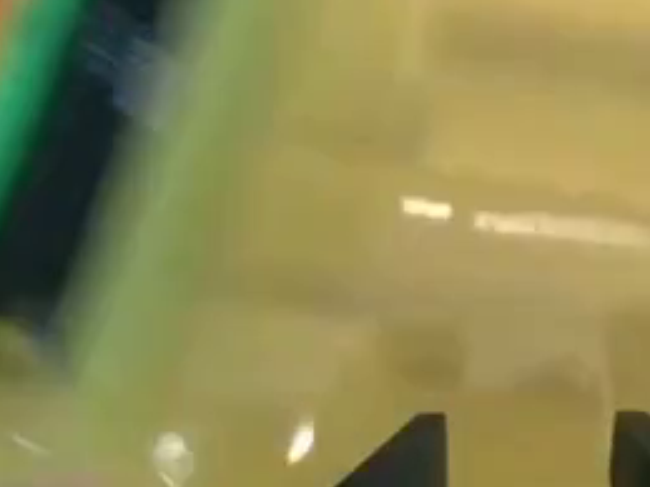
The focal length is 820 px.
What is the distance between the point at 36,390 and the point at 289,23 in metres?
0.119

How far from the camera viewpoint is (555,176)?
21.1 cm

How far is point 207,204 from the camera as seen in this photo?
22.8 cm

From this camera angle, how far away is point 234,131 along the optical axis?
0.758 feet

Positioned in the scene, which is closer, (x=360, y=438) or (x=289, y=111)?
(x=360, y=438)

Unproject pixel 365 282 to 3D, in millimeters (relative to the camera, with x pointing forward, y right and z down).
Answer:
(215, 11, 10)

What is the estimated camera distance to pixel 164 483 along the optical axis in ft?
0.705

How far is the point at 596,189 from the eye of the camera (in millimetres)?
208

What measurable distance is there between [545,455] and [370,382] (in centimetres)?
4.8

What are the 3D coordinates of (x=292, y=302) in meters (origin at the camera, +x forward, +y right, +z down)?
(0.218, -0.008, 0.016)

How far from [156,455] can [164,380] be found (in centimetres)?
1.9

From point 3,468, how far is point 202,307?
66 millimetres

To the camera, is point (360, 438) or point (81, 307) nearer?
point (360, 438)

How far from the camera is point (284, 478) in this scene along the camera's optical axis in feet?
0.684

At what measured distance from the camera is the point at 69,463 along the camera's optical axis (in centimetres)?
22.2

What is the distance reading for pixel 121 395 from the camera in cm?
22.3

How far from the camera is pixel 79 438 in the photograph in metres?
0.223

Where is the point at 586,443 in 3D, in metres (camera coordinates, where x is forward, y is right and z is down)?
(0.195, 0.065, 0.050)

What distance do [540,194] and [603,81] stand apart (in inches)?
1.39
